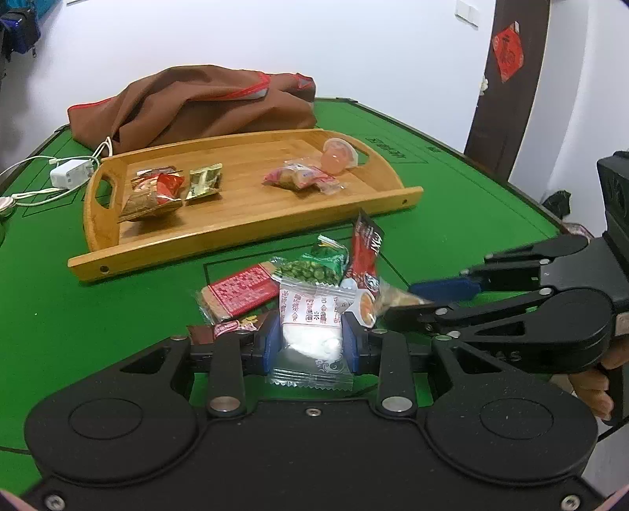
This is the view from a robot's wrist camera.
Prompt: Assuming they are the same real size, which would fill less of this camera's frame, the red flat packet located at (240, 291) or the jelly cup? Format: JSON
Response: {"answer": "the jelly cup"}

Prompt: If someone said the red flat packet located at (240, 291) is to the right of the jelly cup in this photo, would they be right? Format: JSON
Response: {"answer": "no"}

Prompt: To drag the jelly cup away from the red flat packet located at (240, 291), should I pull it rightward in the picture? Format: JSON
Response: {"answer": "yes"}

